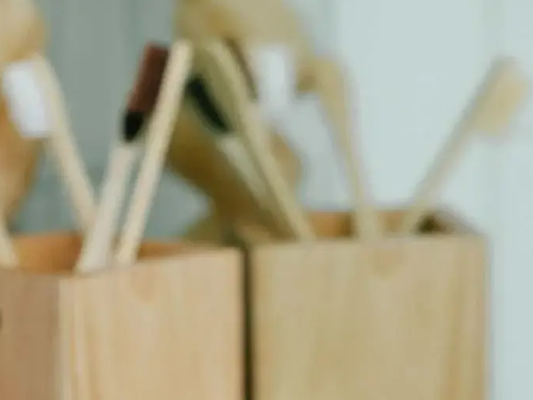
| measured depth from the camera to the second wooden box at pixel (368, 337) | 0.826 meters. |
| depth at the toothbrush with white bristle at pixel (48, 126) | 0.794 meters. |
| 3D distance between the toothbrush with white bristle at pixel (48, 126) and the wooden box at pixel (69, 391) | 0.119 meters. |
